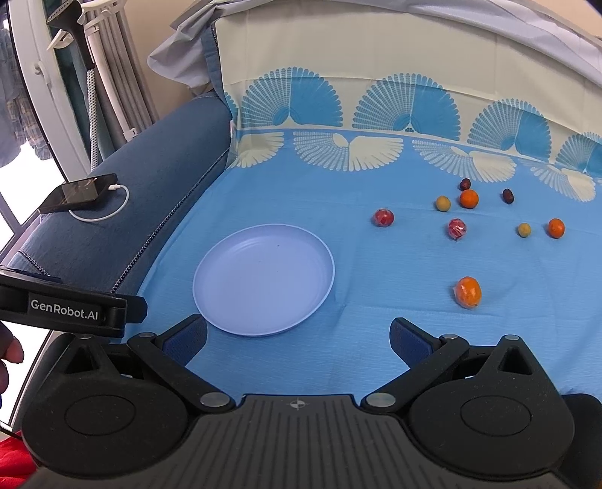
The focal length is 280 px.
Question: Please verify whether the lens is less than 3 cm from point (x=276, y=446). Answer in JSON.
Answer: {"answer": false}

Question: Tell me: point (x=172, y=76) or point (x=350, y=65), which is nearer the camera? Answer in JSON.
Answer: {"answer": "point (x=350, y=65)"}

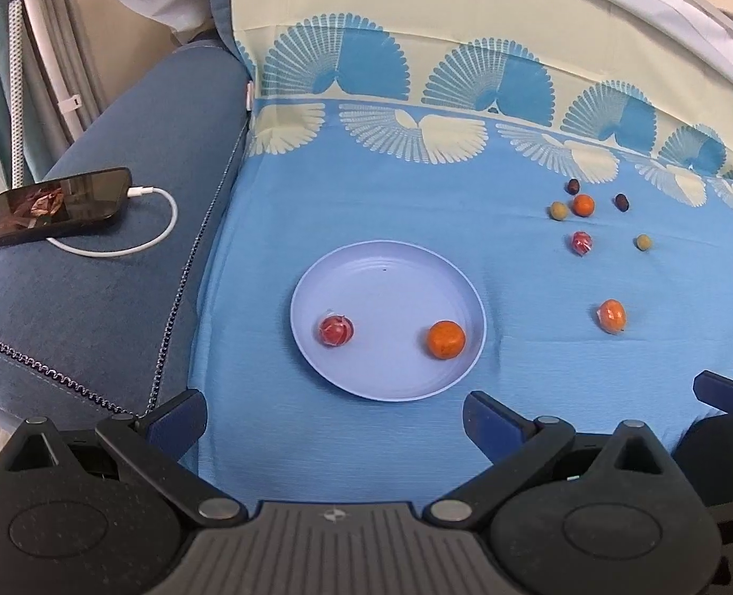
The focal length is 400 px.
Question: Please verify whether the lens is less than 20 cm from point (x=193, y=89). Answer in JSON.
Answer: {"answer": false}

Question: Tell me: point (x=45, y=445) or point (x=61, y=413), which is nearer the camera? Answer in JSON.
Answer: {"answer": "point (x=45, y=445)"}

